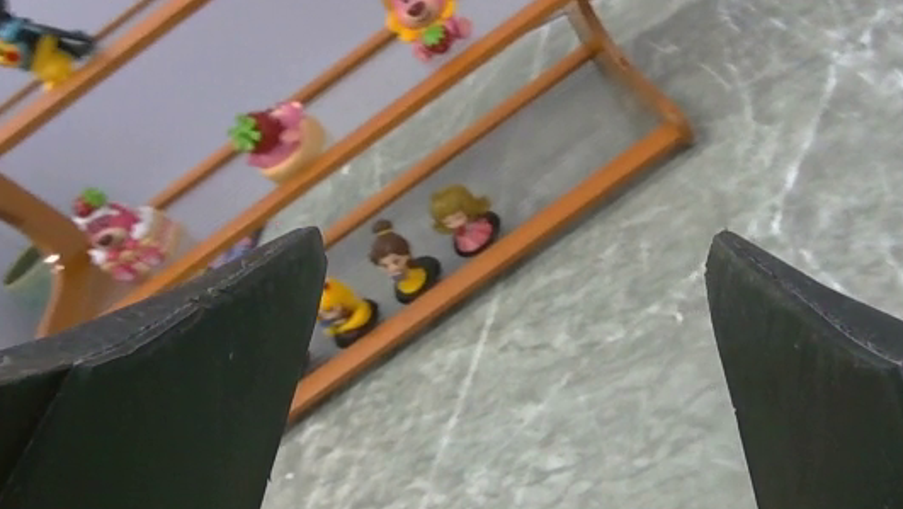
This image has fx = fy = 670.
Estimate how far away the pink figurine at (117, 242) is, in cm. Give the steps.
Actual span ≈ 5.1 cm
Edges: (109, 271), (129, 208)
Apparent span = √((129 − 109)² + (271 − 208)²) = 66 px
Depth = focal length × actual span ÷ apparent span = 670 × 5.1 ÷ 66 = 51.8 cm
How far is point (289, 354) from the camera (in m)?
0.13
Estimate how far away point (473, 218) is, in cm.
54.3
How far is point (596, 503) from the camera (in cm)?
39.0
